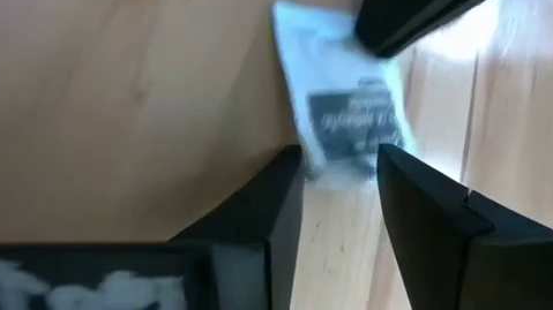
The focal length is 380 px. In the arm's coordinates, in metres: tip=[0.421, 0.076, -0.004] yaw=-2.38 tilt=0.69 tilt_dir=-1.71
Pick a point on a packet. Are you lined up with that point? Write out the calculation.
Packet: at (337, 114)
Going straight down, the gripper lands at: (340, 164)
Offset right in the image ≈ -0.001 m
Offset up in the image ≈ 0.015 m
Image right, in the arm's axes = (cos(yaw), sin(yaw)) = (cos(-2.38), sin(-2.38)) = (-0.724, -0.690)
Image up, in the arm's axes = (-sin(yaw), cos(yaw)) = (0.690, -0.724)
Move = offset right × image right + offset up × image up = -0.001 × (-0.724, -0.690) + 0.015 × (0.690, -0.724) = (0.011, -0.010) m
Target = tip + move = (0.421, 0.076) + (0.011, -0.010) = (0.432, 0.066) m
Distance to move = √(0.011² + (-0.010)²) = 0.015 m
Lined up (within 0.02 m)? 0.015 < 0.02, so yes
